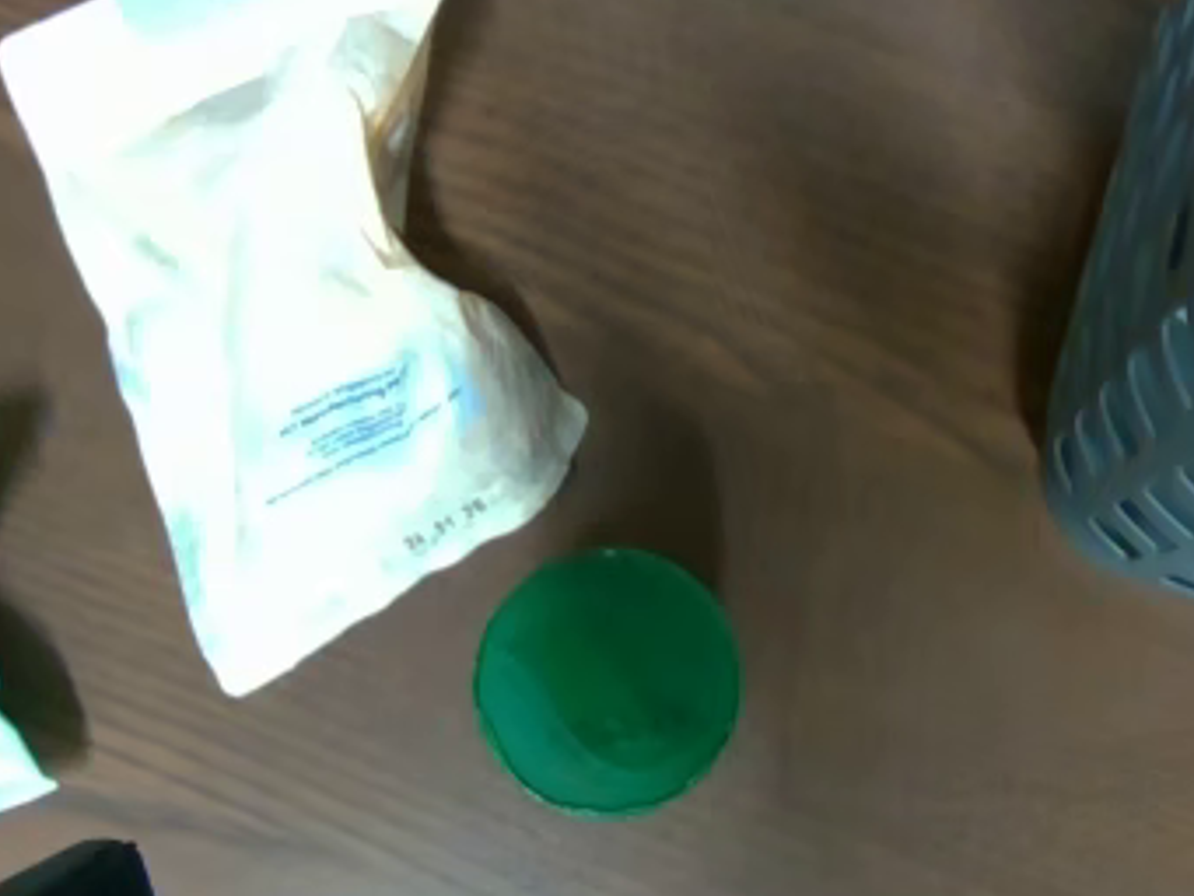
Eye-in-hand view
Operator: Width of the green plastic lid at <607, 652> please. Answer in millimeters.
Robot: 62 millimeters
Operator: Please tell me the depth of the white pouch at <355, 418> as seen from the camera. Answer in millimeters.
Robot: 329 millimeters
